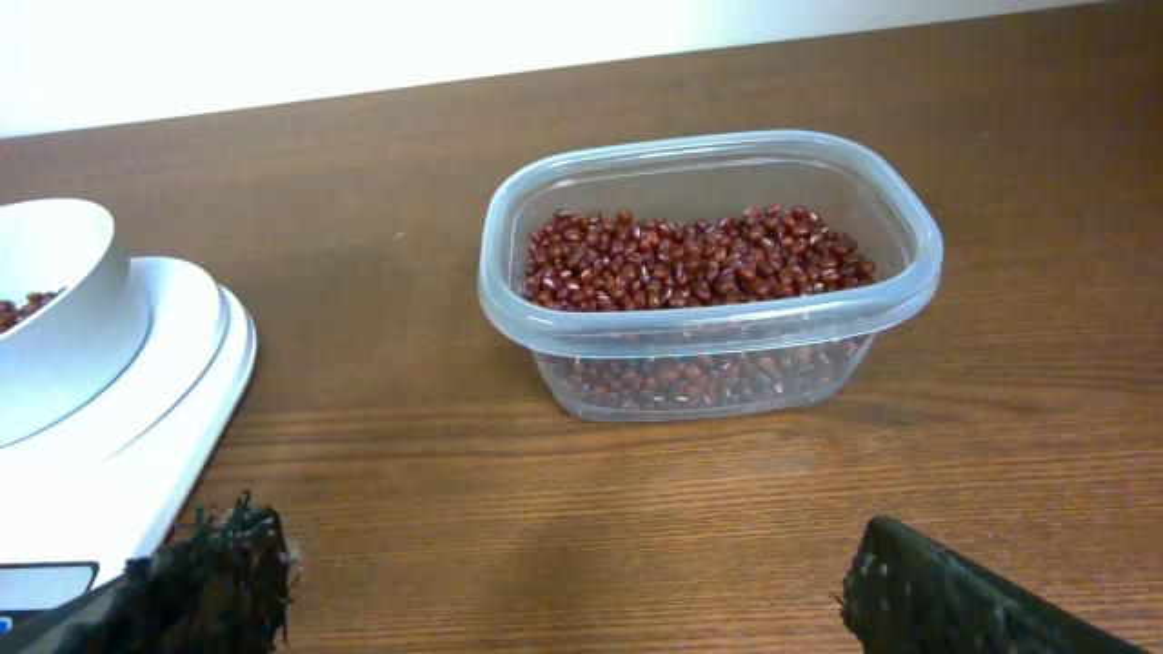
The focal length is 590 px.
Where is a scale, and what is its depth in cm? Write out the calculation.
Pixel: (99, 475)
Endpoints: (61, 422), (181, 507)
Span in pixels = sqrt((181 - 61)^2 + (507 - 422)^2) = 147 px
Real span ≈ 5.6 cm
Depth = focal length * real span / span in pixels = 590 * 5.6 / 147 = 22.5 cm
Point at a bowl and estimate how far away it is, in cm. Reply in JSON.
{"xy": [69, 347], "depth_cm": 21.5}
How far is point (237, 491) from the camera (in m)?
0.244
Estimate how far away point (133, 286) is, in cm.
25.5
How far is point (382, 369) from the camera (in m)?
0.286
